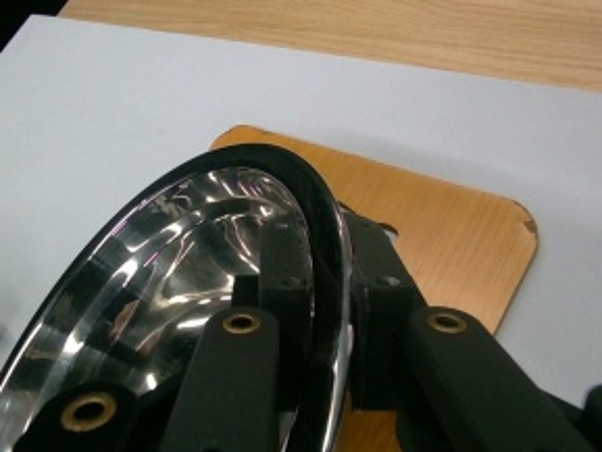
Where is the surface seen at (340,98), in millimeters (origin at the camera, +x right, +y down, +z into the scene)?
(17, -54, 193)

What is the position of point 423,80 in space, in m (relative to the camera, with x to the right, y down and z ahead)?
(0.048, -0.057, 0.178)

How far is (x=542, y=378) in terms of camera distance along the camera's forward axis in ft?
0.39

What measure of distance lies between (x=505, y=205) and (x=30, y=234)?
24.7 cm

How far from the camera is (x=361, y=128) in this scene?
0.18 metres

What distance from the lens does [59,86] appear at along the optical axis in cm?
32.1

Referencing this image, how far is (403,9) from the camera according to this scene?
0.23 m

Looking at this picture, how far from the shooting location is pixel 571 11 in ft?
0.62

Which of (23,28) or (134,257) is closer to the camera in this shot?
(134,257)

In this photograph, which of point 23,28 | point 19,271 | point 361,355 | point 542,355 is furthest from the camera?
point 23,28

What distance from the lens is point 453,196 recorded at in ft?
0.48

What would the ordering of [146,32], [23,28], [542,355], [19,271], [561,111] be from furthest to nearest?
[23,28] > [146,32] > [19,271] > [561,111] > [542,355]

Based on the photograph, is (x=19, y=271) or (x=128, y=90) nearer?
(x=19, y=271)

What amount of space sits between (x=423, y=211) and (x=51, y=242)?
0.20 meters

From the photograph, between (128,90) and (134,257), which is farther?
(128,90)

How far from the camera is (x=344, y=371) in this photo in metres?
0.07

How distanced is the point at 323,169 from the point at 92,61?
0.753ft

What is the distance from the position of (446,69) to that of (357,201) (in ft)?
0.28

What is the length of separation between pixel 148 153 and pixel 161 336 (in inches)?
4.61

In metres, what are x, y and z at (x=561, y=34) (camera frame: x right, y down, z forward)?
(0.105, -0.077, 0.186)

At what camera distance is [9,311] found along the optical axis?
0.23 meters

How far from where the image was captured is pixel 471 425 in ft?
0.17
